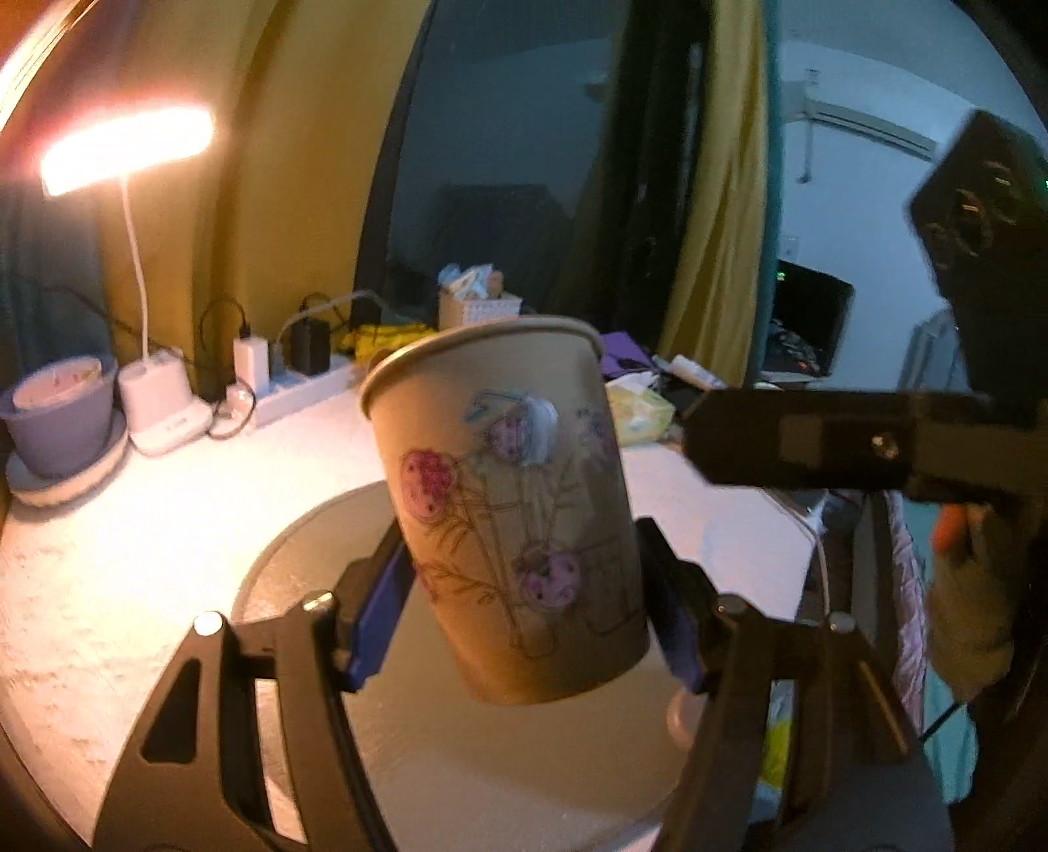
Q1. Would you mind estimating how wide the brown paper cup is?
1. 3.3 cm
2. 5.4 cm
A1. 2. 5.4 cm

